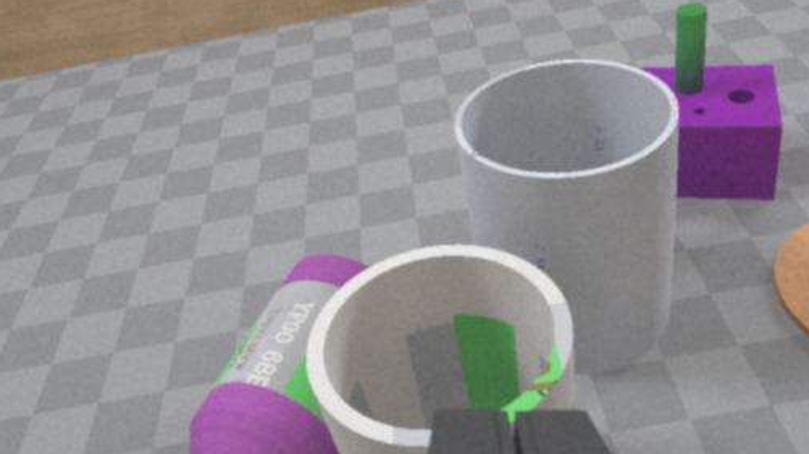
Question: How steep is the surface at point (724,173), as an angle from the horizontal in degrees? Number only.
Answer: 90

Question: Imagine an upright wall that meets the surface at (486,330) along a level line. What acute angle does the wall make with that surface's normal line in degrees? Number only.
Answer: 87

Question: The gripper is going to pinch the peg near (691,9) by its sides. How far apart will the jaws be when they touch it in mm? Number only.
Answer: 13

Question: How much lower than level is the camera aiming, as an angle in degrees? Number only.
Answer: 38

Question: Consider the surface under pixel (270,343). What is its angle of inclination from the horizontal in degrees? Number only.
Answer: 7

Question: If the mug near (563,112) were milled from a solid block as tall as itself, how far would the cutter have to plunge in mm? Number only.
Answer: 90

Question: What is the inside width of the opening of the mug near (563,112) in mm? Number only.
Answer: 73

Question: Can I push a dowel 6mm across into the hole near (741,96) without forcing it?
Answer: yes

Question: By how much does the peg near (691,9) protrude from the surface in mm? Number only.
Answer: 41

